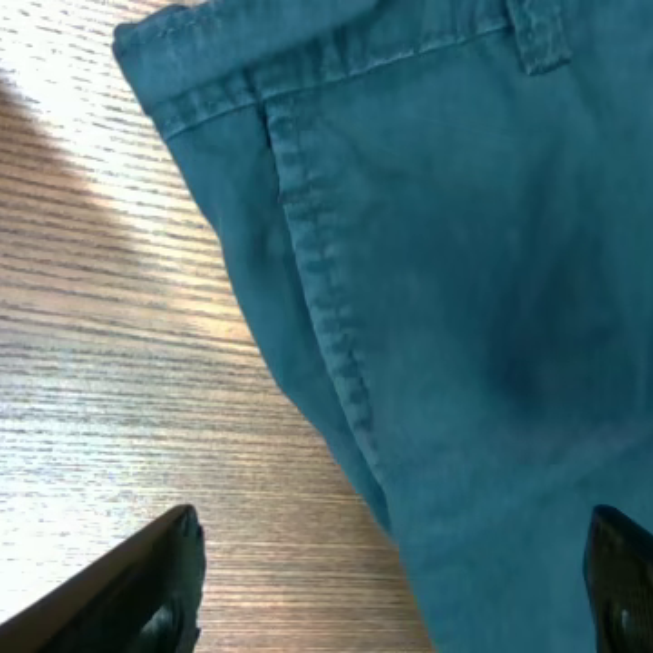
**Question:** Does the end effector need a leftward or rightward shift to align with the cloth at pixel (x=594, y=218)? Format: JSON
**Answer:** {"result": "right"}

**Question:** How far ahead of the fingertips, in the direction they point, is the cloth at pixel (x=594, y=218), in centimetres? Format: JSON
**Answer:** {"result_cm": 6.8}

